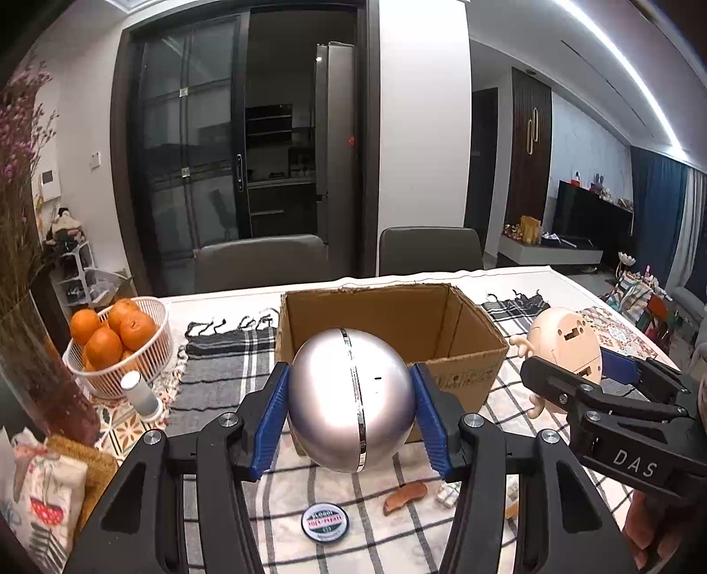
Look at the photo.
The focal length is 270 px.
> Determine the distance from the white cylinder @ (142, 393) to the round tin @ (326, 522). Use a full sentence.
The distance from the white cylinder @ (142, 393) to the round tin @ (326, 522) is 0.302 metres.
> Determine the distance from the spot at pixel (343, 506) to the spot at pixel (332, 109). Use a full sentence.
The distance from the spot at pixel (343, 506) to the spot at pixel (332, 109) is 1.763 metres.
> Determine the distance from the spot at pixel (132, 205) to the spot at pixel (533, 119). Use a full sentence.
The distance from the spot at pixel (132, 205) to the spot at pixel (533, 119) is 3.554 metres.
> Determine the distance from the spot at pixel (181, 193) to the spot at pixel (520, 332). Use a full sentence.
The distance from the spot at pixel (181, 193) to the spot at pixel (520, 332) is 1.706 metres.
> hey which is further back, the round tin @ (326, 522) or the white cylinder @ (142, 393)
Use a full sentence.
Between the round tin @ (326, 522) and the white cylinder @ (142, 393), the one lying at greater depth is the white cylinder.
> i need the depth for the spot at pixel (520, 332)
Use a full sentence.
The distance between the lens and the spot at pixel (520, 332) is 0.506 metres.
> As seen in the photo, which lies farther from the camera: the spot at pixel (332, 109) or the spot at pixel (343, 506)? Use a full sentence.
Comparing the spot at pixel (343, 506) and the spot at pixel (332, 109), the more distant object is the spot at pixel (332, 109).
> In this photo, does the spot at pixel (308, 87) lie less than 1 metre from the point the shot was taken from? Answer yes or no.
No.
